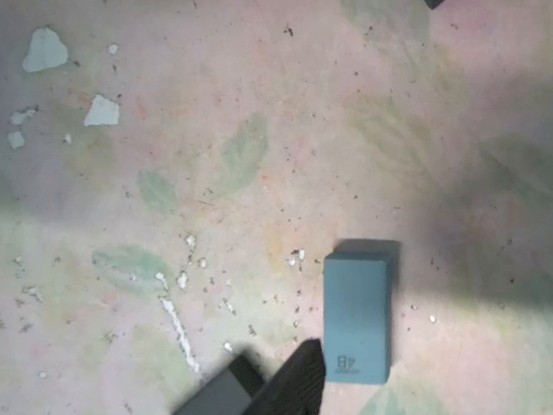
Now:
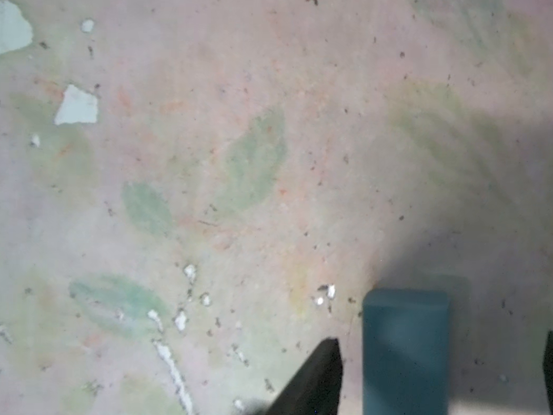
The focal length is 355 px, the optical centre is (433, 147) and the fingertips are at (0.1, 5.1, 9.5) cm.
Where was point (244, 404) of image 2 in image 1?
[232, 346]
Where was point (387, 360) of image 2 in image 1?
[343, 307]
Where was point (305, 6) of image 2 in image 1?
[283, 36]
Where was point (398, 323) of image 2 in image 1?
[352, 278]
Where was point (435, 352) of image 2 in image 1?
[380, 300]
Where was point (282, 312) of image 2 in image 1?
[263, 271]
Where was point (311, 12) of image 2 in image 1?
[288, 41]
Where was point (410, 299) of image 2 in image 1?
[360, 258]
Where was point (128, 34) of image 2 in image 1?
[145, 56]
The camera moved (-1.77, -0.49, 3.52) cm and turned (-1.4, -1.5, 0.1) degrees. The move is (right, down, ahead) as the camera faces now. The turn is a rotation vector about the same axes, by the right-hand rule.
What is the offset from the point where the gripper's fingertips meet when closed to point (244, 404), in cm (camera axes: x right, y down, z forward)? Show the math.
Match in image 1: (232, 346)
Lens distortion: small
With the camera's turn undone = (232, 346) rotated by (1.4, 1.5, -0.1) degrees = (247, 332)
Parallax in y = 332 − 404 = -72 px
Pixels from centre = 332 − 147 = 185 px
Depth = (focal length × move down − pixels from centre × move ahead) / parallax = (355 × (-0.49) − 185 × 3.52) / (-72) = (-173.95 − 651.2) / (-72) = -825.15 / (-72) = 11.5 cm
Right of the camera ≈ -6.1 cm
Down from the camera ≈ 7.7 cm
From the fingertips = (right, down, depth) − fingertips = (-6.1, 7.7, 11.5) − (0.1, 5.1, 9.5) = (-6.2, 2.6, 2.0) cm
Between the fingers? no
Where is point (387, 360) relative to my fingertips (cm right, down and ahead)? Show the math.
Match in image 1: (343, 307)
Lens distortion: small
With the camera's turn undone = (343, 307) rotated by (1.4, 1.5, -0.1) degrees = (354, 296)
Parallax in y = 296 − 360 = -64 px
Pixels from centre = 296 − 147 = 149 px
Depth = (focal length × move down − pixels from centre × move ahead) / parallax = (355 × (-0.49) − 149 × 3.52) / (-64) = (-173.95 − 524.48) / (-64) = -698.43 / (-64) = 10.9 cm
Right of the camera ≈ -1.4 cm
Down from the camera ≈ 6.1 cm
From the fingertips = (right, down, depth) − fingertips = (-1.4, 6.1, 10.9) − (0.1, 5.1, 9.5) = (-1.5, 1.0, 1.4) cm
Between the fingers? maybe
